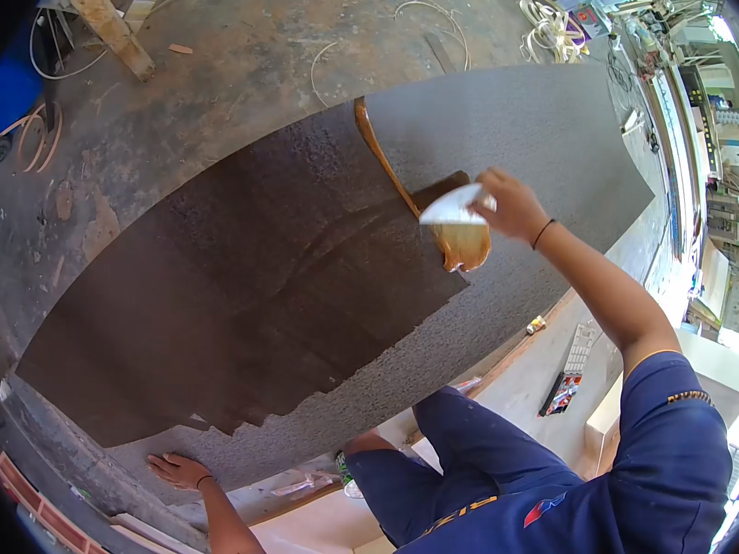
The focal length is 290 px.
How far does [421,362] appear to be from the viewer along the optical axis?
49.8cm

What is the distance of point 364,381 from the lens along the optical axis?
18.94 inches

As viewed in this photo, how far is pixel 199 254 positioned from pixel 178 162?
2.145 ft

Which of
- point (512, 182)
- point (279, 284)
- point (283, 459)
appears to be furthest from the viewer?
point (283, 459)

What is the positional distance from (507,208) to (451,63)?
963mm

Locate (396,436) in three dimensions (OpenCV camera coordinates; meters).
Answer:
(0.119, 0.760, 1.202)

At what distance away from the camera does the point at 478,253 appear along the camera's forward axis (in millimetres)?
496

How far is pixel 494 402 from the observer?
49.87 inches

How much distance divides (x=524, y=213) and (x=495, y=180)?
0.059 m

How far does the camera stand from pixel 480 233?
0.491 m

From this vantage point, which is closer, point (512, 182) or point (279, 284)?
point (512, 182)

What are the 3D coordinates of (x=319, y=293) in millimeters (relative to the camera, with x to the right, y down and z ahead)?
(-76, 25, 432)

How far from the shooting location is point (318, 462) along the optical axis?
1094 mm

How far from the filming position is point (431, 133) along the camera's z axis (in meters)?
0.402

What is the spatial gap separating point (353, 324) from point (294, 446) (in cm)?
27.4

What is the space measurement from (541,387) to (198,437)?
5.424 ft

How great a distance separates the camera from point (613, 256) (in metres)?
1.483

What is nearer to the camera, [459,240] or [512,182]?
[512,182]

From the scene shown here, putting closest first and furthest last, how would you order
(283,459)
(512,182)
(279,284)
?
(512,182), (279,284), (283,459)

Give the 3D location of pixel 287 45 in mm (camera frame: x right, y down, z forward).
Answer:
(-302, -808, 725)

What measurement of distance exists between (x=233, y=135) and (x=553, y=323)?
166.5 cm

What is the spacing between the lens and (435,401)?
0.565 m

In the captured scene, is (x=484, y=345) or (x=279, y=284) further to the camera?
(x=484, y=345)
